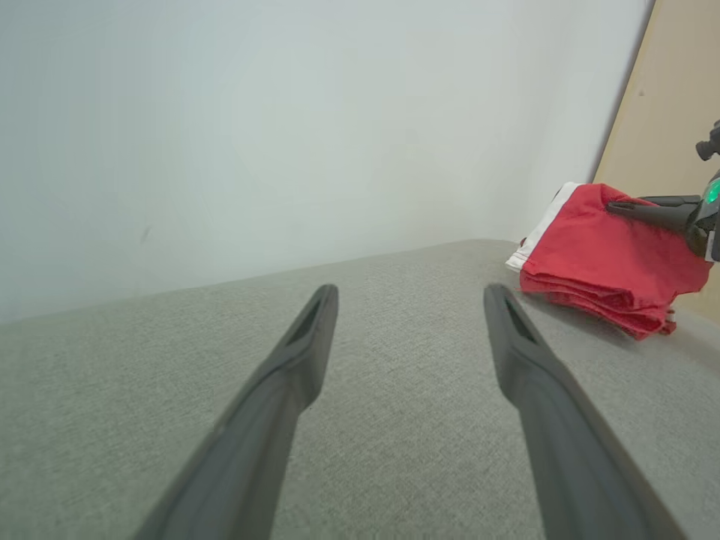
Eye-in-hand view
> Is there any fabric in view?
Yes, there is a piece of fabric on the right.
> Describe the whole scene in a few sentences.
Two dark gripper fingers reach in from the bottom edge over a plain grey surface, with a pale wall behind it. On the right, another dark gripper with a small green light is holding a folded red cloth with a white edge. A tan surface is visible at the far right.
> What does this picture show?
A view between two gripper fingers over a grey surface, with a second gripper holding a red and white cloth on the right.
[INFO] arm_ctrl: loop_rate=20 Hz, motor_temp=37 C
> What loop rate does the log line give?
20 Hz
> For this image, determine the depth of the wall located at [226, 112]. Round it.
About 16 in from the camera.
